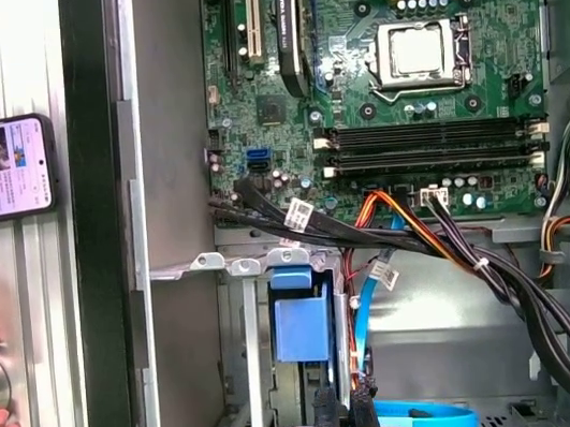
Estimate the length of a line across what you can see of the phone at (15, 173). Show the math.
Real size ≈ 7.9 cm
Edges: (15, 117), (15, 216)
Apparent size = 216 − 117 = 99 px
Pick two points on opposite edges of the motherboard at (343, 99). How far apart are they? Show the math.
Real size ≈ 24.1 cm
Edges: (207, 99), (544, 99)
Apparent size = 544 − 207 = 337 px
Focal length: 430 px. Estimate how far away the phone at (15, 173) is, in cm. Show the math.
Distance from the camera = focal length × real size ÷ apparent size = 430 × 7.9 ÷ 99 = 34.3 cm
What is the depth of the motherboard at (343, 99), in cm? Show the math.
Distance from the camera = focal length × real size ÷ apparent size = 430 × 24.1 ÷ 337 = 30.8 cm
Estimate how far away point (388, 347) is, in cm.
33.0
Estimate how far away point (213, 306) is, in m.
0.322
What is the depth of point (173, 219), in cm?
24.9
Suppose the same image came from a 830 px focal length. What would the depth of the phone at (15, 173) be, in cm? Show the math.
Distance from the camera = focal length × real size ÷ apparent size = 830 × 7.9 ÷ 99 = 66.2 cm
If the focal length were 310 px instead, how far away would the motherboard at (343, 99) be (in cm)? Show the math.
Distance from the camera = focal length × real size ÷ apparent size = 310 × 24.1 ÷ 337 = 22.2 cm
